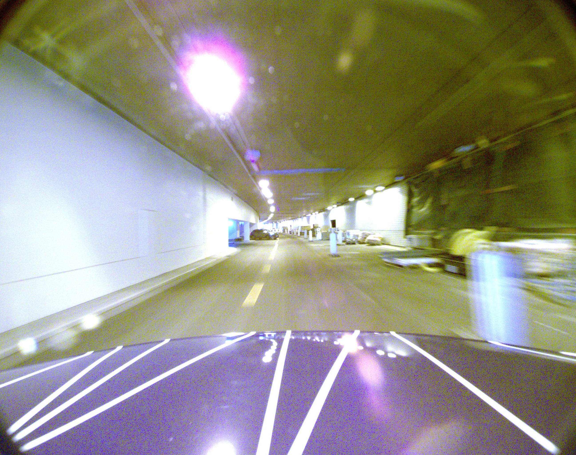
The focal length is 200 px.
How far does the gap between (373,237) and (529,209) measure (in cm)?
979

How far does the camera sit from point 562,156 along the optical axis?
551cm

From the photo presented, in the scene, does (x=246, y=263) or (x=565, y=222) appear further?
(x=246, y=263)

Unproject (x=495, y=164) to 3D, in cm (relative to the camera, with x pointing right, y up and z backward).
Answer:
(731, 229, -718)

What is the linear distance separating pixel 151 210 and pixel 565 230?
11785 mm

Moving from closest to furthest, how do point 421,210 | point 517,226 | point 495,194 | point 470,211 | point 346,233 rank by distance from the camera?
1. point 517,226
2. point 495,194
3. point 470,211
4. point 421,210
5. point 346,233

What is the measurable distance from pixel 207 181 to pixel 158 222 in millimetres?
4635

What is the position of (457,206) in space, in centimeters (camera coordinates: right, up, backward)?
(737, 100, -887)

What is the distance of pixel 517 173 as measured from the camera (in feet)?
21.5

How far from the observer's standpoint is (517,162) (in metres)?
6.56

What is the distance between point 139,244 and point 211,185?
6.03m

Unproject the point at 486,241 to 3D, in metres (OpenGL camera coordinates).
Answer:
(6.67, -0.40, -6.83)

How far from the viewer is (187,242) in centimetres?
852

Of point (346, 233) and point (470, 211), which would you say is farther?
point (346, 233)

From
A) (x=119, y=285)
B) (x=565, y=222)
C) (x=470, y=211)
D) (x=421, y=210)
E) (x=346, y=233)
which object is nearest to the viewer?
(x=119, y=285)

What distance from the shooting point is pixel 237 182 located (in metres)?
11.8

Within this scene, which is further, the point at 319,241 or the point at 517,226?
the point at 319,241

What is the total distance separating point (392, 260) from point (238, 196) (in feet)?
43.0

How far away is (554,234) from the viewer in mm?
5708

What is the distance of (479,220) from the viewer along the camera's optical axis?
7.90 metres

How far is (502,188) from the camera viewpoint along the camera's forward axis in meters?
7.06

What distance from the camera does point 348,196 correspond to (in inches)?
766

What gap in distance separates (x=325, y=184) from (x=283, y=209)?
1823 centimetres
